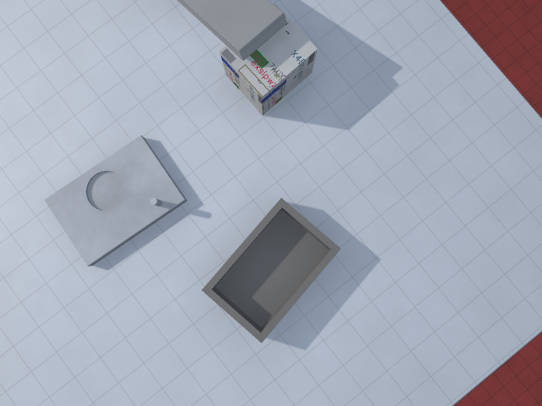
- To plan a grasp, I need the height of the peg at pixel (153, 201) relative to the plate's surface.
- 0.019 metres
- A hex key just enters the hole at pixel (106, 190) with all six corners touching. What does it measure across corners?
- 0.037 metres
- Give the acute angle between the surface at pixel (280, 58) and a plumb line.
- 90 deg
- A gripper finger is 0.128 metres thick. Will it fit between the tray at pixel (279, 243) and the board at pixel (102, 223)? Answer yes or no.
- no
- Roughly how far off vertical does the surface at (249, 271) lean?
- 90 deg
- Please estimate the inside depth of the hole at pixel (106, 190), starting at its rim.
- 0.003 metres
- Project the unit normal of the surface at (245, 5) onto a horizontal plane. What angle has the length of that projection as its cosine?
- 72 deg
